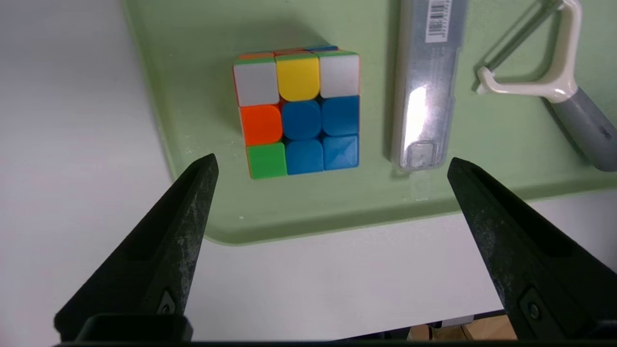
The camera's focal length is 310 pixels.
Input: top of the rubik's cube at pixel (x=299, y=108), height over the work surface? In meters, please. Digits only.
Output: 0.058
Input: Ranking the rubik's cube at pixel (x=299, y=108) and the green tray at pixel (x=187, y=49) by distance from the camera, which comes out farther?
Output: green tray
